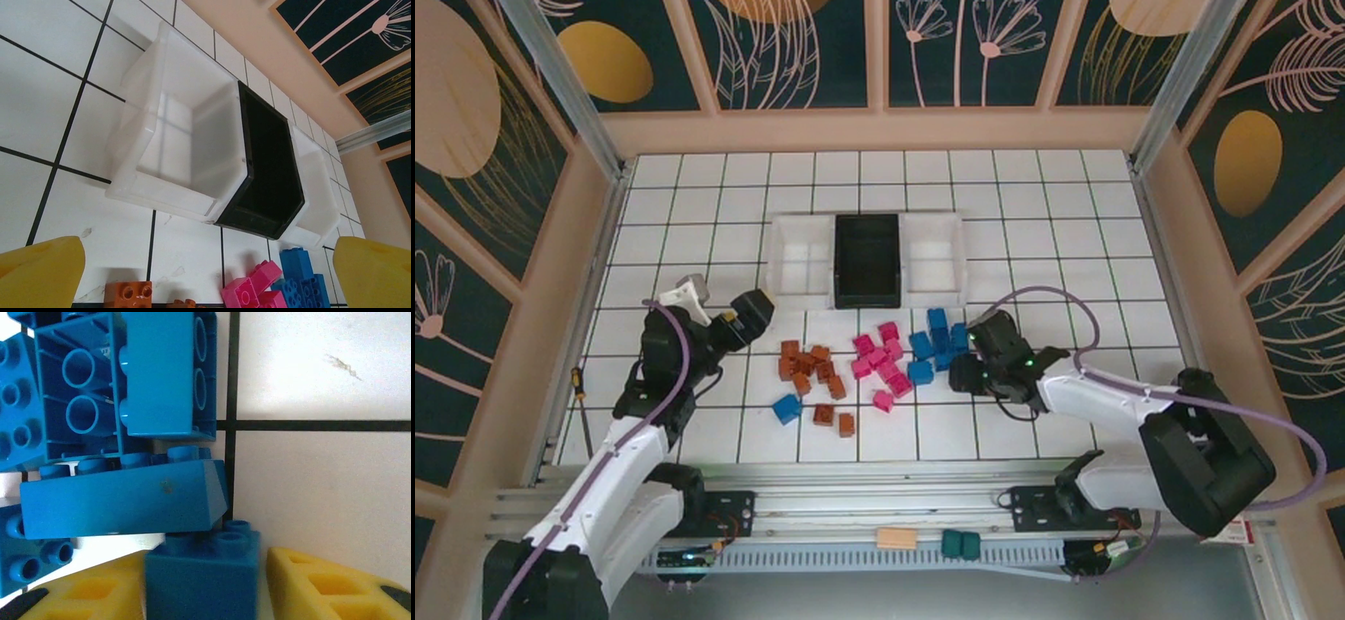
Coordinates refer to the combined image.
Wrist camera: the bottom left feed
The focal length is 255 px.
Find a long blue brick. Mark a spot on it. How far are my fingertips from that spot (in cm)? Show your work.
Where the fingertips would meet: at (210, 562), depth ≈ 9.3 cm
Long blue brick: at (122, 501), depth ≈ 7.4 cm
Forward = object depth − fingertip depth = 7.4 − 9.3 = -1.9 cm
Right of the fingertips ≈ -2.6 cm
Down from the fingertips ≈ -2.5 cm
Straight-line distance = √(forward² + right² + down²) = √((-1.9)² + (-2.6)² + (-2.5)²) = 4.1 cm
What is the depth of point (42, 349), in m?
0.089
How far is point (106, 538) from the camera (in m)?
0.111
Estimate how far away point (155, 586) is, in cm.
7.1
